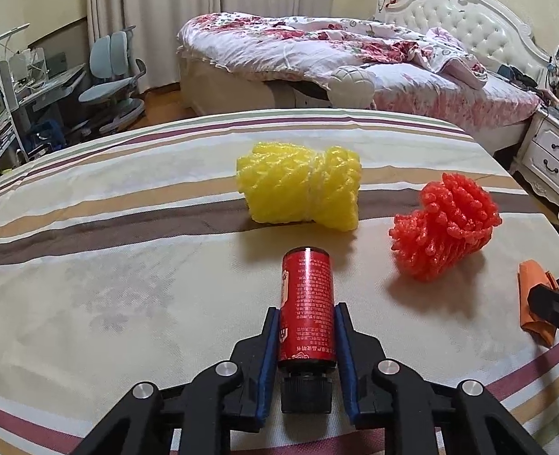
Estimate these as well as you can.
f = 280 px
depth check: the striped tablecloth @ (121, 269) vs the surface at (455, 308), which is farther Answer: the striped tablecloth @ (121, 269)
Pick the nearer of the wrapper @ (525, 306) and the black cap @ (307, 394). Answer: the black cap
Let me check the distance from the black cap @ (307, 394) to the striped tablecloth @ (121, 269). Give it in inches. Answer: around 5 inches
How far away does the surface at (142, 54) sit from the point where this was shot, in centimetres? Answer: around 193 centimetres
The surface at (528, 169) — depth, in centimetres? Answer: around 122 centimetres
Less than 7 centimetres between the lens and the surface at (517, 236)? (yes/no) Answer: no
